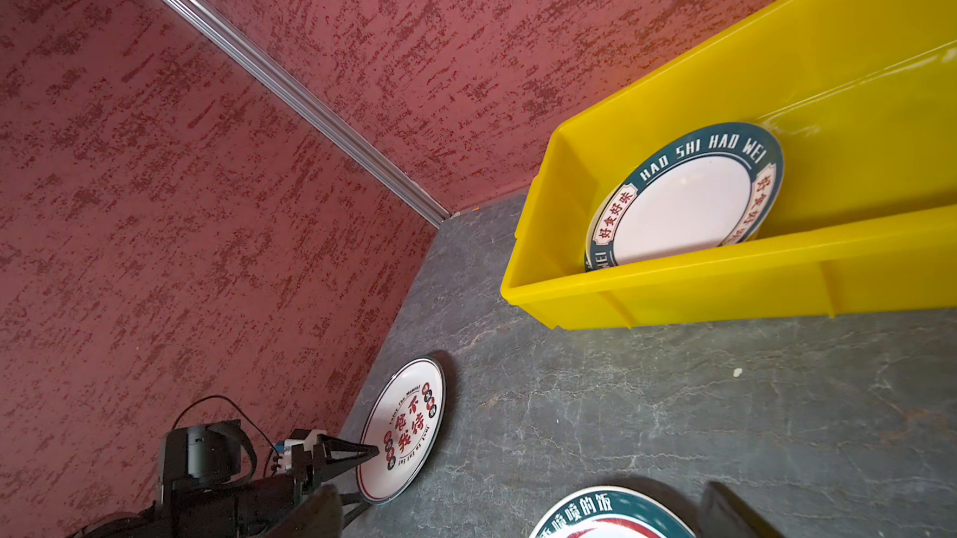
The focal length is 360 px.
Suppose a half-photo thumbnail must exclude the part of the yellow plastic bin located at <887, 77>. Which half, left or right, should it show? left
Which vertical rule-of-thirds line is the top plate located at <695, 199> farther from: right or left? left
